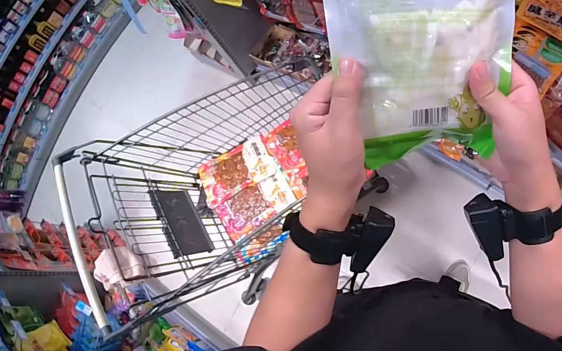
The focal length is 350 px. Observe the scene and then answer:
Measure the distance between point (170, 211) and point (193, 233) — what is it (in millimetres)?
93

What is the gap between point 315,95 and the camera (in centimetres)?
27.8

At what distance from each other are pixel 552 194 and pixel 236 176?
0.99m

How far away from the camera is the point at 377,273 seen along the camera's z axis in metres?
1.33

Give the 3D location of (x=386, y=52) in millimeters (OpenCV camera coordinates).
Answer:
(75, -97, 248)

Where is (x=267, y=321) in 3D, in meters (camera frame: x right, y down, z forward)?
(-0.019, 0.150, 0.346)

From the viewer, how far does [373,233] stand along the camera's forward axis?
0.34m

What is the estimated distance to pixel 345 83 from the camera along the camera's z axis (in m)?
0.26

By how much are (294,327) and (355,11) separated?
0.30 metres

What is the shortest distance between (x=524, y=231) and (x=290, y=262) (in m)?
0.23

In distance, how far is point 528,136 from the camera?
232 mm

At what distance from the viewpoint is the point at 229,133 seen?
1139mm

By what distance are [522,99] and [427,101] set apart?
85mm

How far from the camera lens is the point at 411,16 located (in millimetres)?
234

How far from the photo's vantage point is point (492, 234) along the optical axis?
297 mm

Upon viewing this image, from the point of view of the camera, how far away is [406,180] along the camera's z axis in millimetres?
1492

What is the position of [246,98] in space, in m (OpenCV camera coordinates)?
(-0.104, -0.221, 0.997)
